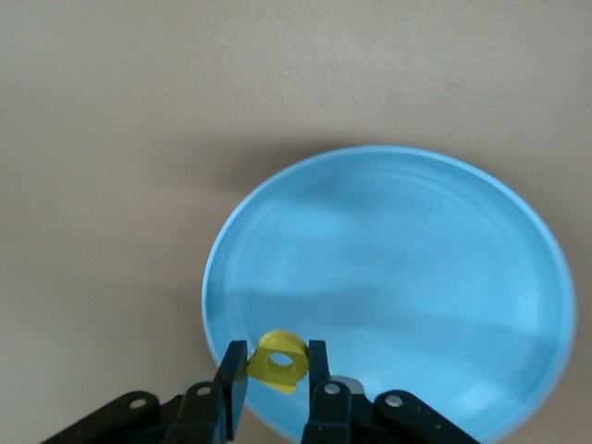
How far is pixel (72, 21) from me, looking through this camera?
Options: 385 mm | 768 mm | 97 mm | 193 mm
193 mm
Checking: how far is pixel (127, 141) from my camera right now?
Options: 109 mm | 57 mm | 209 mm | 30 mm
209 mm
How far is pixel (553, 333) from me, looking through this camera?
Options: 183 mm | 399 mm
183 mm
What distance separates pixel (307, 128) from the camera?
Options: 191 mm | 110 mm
191 mm
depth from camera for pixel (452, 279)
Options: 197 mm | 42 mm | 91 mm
197 mm
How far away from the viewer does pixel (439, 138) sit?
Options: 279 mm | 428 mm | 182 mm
182 mm
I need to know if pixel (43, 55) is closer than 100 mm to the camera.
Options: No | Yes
No
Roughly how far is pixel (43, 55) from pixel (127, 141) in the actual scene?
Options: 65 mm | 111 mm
65 mm
